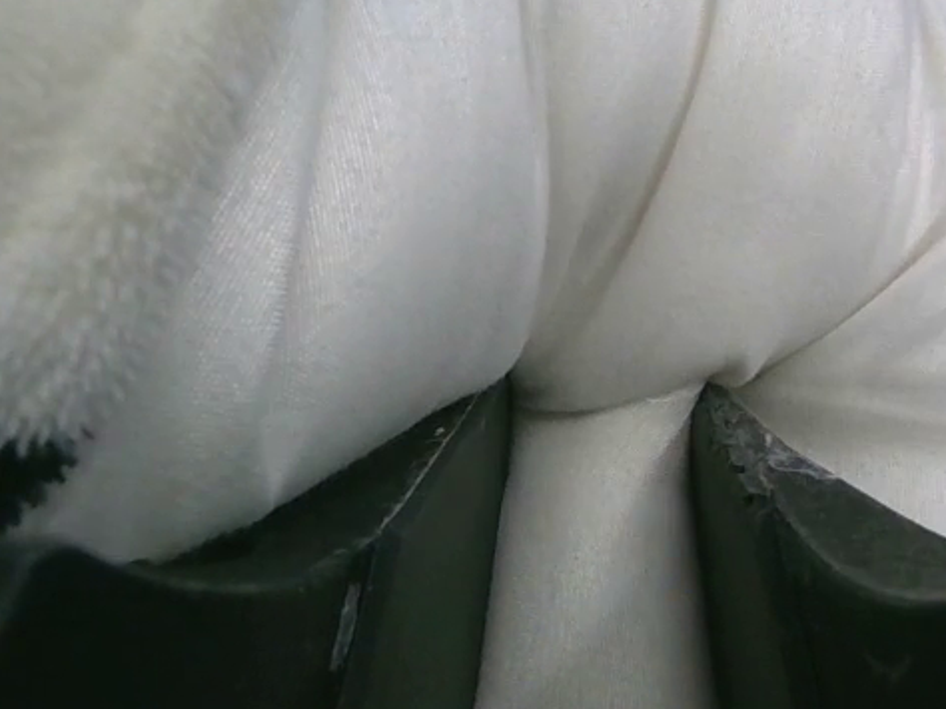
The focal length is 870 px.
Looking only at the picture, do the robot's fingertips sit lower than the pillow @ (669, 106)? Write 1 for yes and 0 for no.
1
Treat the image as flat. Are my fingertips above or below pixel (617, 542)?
above
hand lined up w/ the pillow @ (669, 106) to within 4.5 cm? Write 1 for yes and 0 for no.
0
